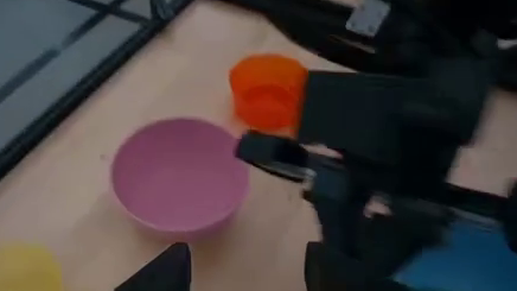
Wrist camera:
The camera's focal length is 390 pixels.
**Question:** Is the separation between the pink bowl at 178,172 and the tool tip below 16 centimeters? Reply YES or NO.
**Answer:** NO

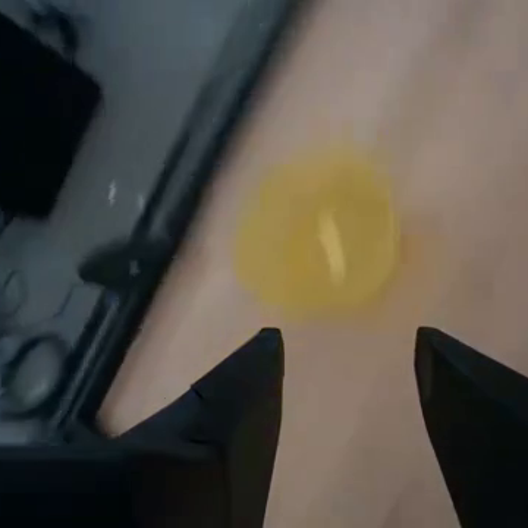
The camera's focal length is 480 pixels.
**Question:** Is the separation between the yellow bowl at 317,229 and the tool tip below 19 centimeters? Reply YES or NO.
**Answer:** NO

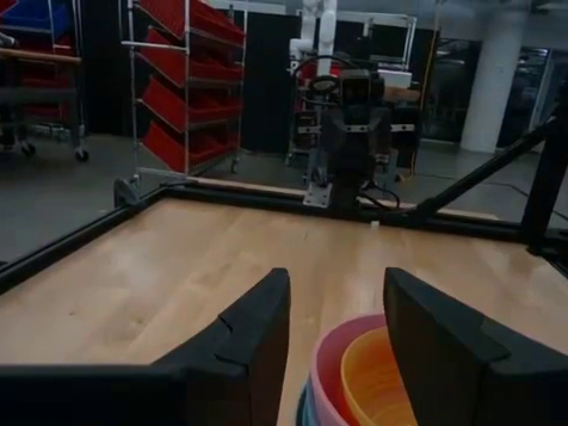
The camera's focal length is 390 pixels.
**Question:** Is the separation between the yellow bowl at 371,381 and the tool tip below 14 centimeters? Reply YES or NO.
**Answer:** NO

